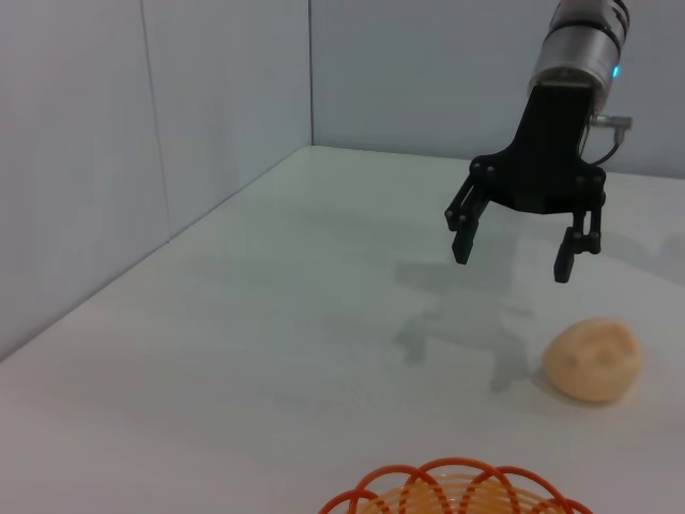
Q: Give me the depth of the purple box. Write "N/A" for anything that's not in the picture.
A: N/A
Q: At which pixel can you see the pastry, and how far away, in metres? Write "N/A" for anything that's not in the picture.
A: (x=593, y=361), 0.439 m
